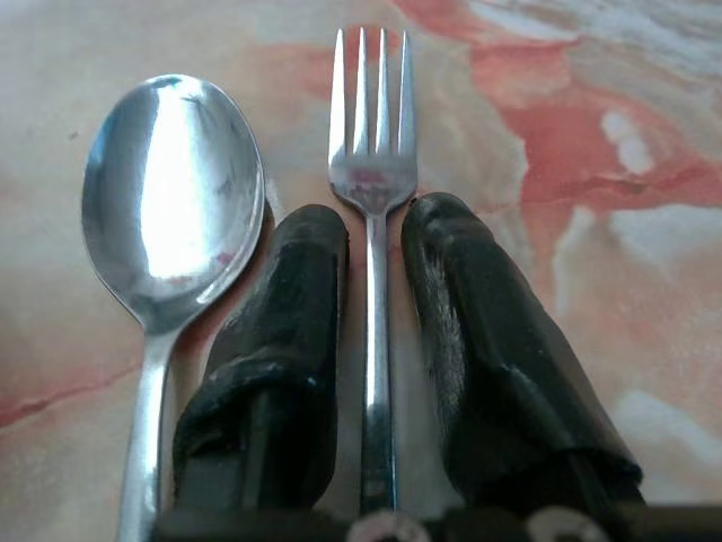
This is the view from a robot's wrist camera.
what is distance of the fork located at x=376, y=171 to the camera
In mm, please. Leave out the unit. 121
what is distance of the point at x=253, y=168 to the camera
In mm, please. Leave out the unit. 111
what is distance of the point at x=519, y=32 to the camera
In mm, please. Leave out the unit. 161
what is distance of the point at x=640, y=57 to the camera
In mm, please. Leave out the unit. 156
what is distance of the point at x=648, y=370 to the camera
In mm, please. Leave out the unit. 95
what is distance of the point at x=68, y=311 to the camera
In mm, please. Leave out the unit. 99
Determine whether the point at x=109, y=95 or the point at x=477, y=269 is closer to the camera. point at x=477, y=269
